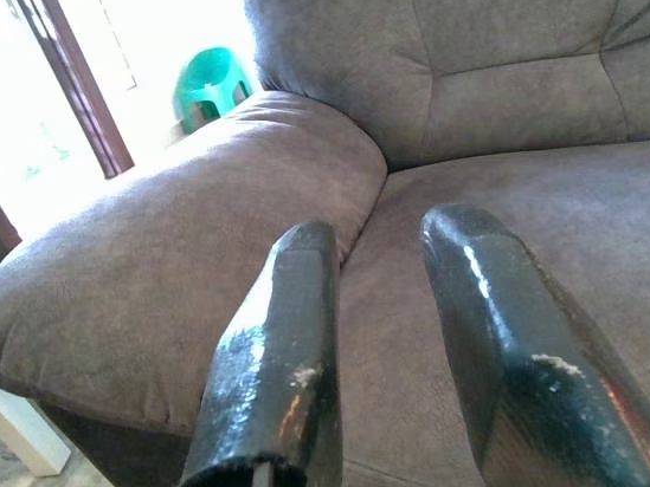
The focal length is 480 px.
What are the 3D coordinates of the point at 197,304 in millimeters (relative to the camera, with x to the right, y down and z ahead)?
(-93, 44, 348)

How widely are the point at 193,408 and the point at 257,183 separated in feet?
0.777

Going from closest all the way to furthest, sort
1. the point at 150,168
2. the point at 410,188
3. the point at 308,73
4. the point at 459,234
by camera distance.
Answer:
the point at 459,234 → the point at 150,168 → the point at 410,188 → the point at 308,73

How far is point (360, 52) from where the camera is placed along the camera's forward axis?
69.6 cm

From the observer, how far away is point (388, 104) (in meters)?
0.702

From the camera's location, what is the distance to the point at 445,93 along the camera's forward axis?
681 mm

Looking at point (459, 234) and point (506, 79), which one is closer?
point (459, 234)

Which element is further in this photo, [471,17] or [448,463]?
[471,17]

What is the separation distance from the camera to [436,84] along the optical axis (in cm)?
68.3

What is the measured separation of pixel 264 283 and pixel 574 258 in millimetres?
409

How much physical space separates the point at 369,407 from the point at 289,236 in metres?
0.311

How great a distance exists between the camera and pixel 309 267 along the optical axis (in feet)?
0.240

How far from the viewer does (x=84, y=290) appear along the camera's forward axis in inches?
13.47

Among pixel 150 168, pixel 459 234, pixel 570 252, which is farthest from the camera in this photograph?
pixel 150 168

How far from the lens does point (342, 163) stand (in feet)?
2.038

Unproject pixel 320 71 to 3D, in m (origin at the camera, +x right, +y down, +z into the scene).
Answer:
(-0.007, -0.262, 0.723)

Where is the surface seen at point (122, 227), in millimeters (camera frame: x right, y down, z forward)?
(-165, -13, 391)

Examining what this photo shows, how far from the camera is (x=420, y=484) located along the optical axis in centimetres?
33.6

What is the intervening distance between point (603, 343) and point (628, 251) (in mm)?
404

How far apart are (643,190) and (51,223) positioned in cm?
57.2

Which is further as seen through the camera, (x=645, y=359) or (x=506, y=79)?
(x=506, y=79)

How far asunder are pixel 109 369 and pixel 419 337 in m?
0.236

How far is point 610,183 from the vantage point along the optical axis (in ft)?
1.668
